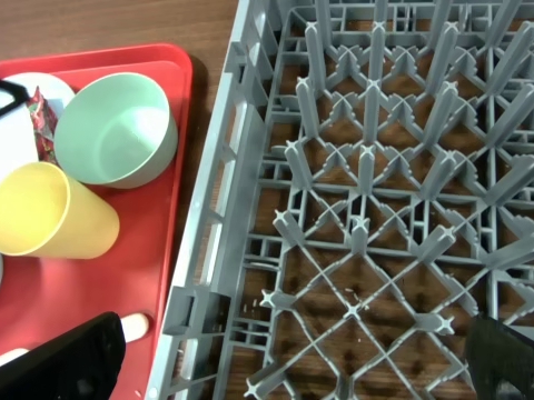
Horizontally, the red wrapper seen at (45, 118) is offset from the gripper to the left.
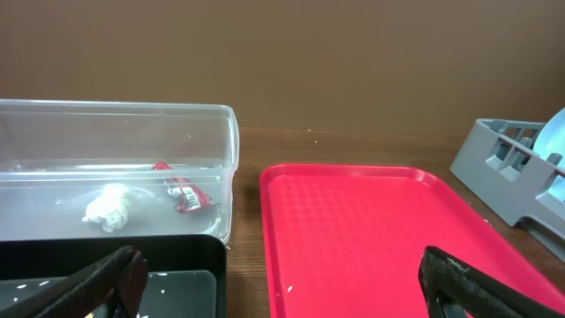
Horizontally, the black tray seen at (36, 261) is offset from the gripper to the left.
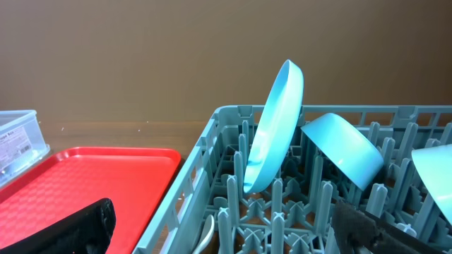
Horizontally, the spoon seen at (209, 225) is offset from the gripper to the left.
